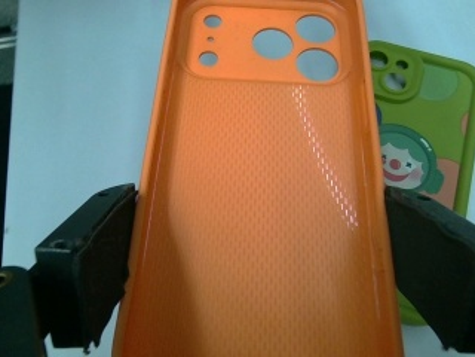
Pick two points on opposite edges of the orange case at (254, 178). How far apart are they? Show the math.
Real span ≈ 6.6 cm
Opposite edges: (141, 178), (380, 178)
Apparent span = 380 - 141 = 239 px
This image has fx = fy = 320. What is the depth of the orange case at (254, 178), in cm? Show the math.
Depth = focal length × real span / apparent span = 320 × 6.6 / 239 = 8.8 cm
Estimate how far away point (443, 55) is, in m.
0.20
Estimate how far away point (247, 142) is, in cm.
10.0
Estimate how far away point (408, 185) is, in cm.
16.1
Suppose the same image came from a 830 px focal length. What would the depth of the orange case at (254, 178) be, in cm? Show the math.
Depth = focal length × real span / apparent span = 830 × 6.6 / 239 = 22.9 cm
